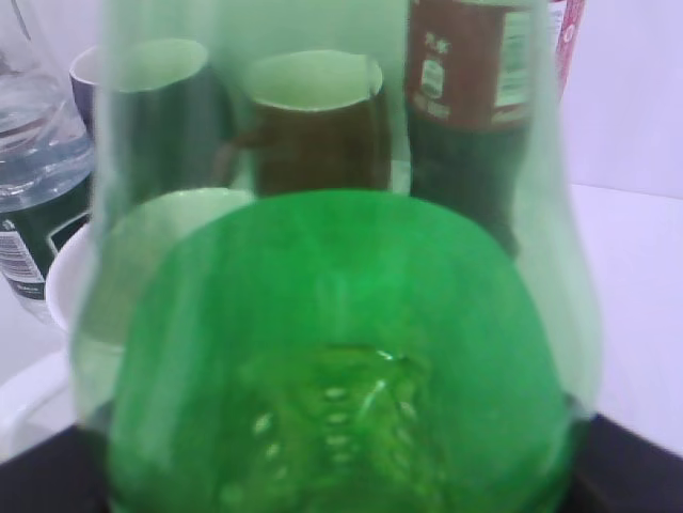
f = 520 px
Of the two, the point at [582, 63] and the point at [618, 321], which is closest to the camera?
the point at [618, 321]
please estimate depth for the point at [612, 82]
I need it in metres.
0.342 m
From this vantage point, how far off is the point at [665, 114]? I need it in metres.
0.343 m
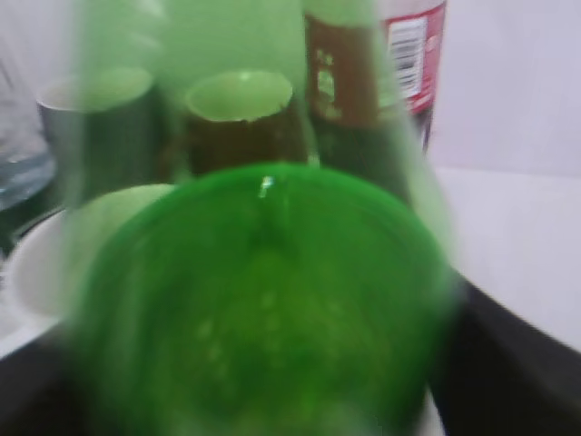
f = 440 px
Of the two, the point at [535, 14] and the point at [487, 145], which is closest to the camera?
the point at [535, 14]
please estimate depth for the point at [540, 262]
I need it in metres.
0.286 m
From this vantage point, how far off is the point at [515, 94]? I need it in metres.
0.346 m
